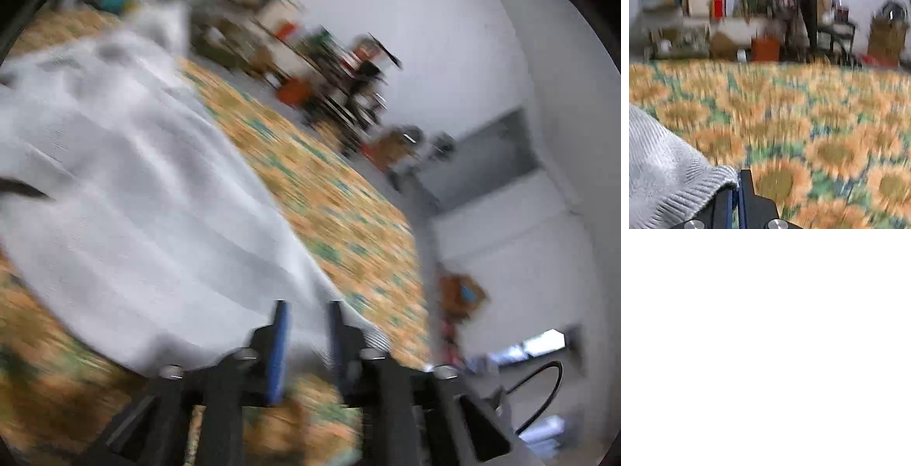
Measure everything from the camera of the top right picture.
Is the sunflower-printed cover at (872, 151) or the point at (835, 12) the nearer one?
the sunflower-printed cover at (872, 151)
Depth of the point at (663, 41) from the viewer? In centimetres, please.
196 cm
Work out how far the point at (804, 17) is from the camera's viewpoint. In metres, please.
1.80 m
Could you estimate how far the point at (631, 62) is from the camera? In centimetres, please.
204 cm
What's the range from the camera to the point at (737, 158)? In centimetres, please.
29 cm
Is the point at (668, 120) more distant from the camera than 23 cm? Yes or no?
yes
